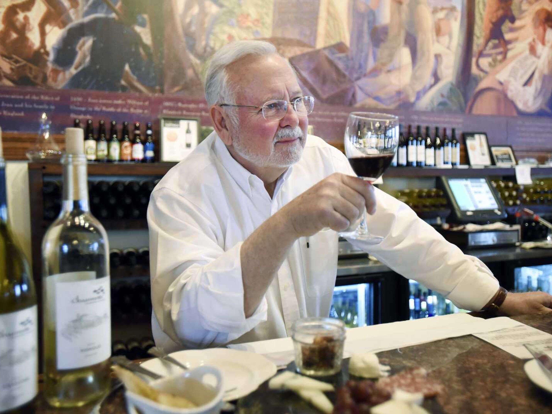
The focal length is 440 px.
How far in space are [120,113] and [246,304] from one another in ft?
8.40

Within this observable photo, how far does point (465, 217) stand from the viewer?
145 inches

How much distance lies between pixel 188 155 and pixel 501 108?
405 cm

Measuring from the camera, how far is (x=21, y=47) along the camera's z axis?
302cm

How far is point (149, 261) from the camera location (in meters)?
2.62

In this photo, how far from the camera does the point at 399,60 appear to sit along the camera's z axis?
164 inches

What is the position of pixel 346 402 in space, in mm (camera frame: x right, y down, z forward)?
(103, 287, 636)

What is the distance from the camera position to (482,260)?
3.31m

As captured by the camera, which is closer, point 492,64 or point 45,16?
point 45,16

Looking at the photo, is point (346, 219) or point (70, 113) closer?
point (346, 219)

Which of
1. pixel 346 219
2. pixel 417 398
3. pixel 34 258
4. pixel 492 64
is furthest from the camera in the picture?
pixel 492 64

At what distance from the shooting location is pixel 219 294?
3.74ft

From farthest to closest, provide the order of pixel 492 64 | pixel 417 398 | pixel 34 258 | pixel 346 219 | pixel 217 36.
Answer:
pixel 492 64, pixel 217 36, pixel 34 258, pixel 346 219, pixel 417 398

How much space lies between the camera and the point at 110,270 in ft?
9.90

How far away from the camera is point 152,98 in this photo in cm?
337

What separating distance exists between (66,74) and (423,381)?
3.20m

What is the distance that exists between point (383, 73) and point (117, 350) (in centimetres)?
328

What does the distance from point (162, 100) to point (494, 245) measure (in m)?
2.97

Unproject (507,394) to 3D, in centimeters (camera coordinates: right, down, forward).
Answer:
(42, 34, 79)

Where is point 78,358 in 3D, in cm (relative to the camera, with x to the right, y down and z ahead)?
(-33, 25, 73)

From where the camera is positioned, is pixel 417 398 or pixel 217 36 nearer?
pixel 417 398

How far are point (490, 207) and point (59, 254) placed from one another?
12.7 feet

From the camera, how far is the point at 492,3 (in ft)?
14.7
